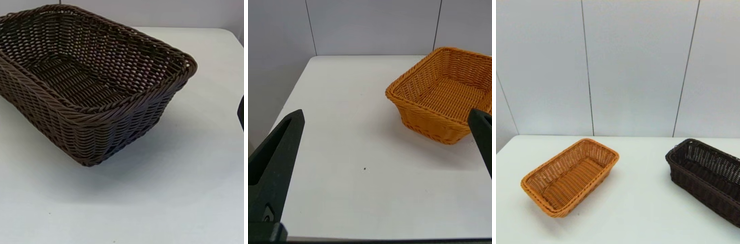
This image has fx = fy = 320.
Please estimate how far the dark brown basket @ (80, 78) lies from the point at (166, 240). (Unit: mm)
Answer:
297 millimetres
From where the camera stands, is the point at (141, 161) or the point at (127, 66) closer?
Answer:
the point at (141, 161)
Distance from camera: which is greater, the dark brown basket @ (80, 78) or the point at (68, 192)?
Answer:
the dark brown basket @ (80, 78)
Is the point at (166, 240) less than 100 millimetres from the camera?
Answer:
no
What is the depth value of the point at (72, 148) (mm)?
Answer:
357 millimetres
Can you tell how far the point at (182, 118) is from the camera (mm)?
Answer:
454 millimetres
